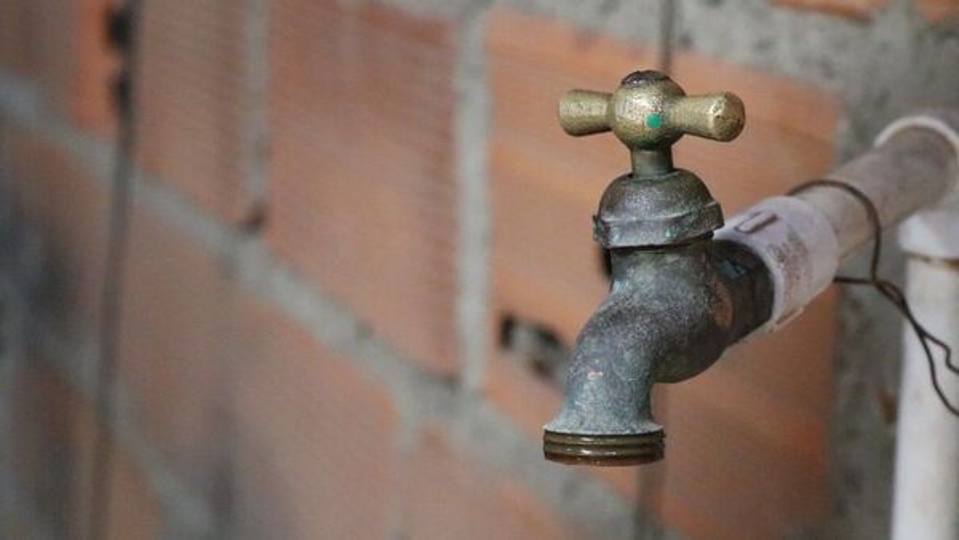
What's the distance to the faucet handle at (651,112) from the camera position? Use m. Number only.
0.725
